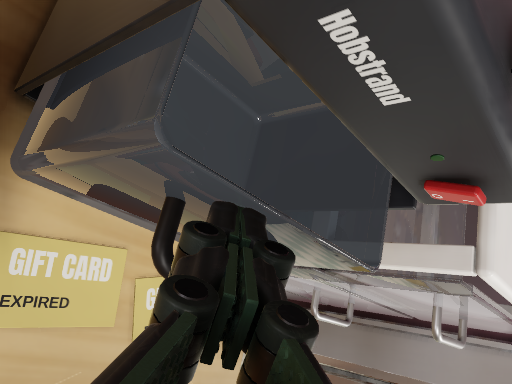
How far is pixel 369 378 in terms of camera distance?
3.949ft

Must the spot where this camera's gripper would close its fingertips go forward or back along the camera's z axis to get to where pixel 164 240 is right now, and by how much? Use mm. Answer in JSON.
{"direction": "forward", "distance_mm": 19}

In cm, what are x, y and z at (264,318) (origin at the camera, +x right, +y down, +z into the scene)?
(0.2, 3.3, 10.7)

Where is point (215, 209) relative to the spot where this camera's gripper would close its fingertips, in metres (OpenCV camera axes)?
(-0.007, -0.015, 0.002)

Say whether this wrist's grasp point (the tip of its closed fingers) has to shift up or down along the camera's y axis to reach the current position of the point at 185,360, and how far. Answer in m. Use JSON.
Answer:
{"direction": "down", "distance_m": 0.020}

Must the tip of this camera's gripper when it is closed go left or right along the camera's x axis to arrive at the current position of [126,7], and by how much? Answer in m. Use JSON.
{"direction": "left", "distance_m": 0.043}

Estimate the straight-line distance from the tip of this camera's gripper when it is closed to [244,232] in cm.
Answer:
1.6

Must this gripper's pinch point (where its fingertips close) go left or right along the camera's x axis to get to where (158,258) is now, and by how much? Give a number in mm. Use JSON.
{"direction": "left", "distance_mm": 34}

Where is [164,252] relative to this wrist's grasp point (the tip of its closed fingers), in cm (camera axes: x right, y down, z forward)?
(-3.1, 0.5, 1.9)

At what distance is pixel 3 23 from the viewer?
0.807ft

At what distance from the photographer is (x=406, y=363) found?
0.70 metres

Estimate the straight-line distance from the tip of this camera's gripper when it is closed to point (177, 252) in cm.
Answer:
3.1

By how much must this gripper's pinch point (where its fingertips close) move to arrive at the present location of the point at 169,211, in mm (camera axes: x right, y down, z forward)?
(-30, -14, 24)

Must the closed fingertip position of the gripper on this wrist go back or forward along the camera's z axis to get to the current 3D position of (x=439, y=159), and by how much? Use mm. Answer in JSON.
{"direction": "forward", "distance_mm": 30}

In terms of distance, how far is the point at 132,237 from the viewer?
0.30 meters

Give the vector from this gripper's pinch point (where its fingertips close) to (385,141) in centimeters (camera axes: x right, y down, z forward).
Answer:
(7.1, -4.7, 2.8)

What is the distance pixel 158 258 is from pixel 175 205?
0.03 metres

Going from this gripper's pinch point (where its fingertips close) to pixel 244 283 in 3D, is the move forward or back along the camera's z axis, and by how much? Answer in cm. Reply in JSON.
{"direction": "back", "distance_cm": 4.7}
